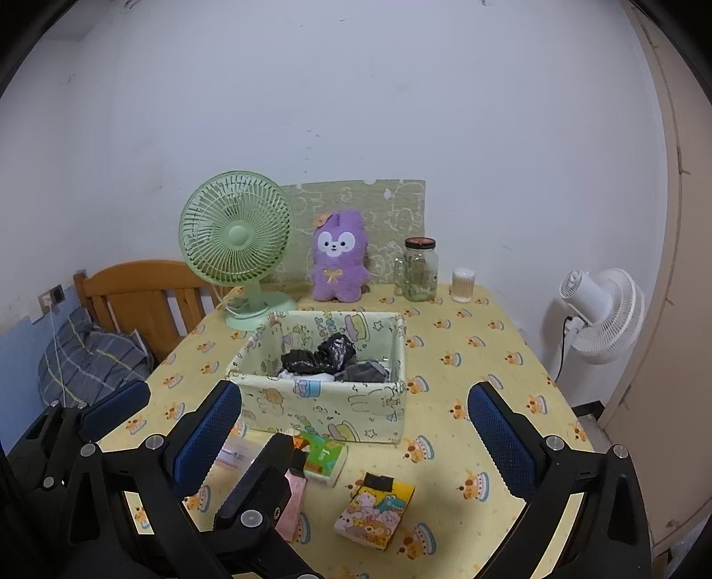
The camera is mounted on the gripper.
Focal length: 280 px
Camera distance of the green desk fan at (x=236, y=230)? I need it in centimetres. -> 41.9cm
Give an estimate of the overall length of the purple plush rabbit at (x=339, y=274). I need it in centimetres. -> 22.2cm
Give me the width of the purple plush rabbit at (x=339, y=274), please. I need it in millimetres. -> 120mm
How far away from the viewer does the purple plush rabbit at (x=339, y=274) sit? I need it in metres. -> 0.624m
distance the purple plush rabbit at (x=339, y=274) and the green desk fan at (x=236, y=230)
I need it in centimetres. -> 26.9cm
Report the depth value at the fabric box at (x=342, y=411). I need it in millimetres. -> 269mm
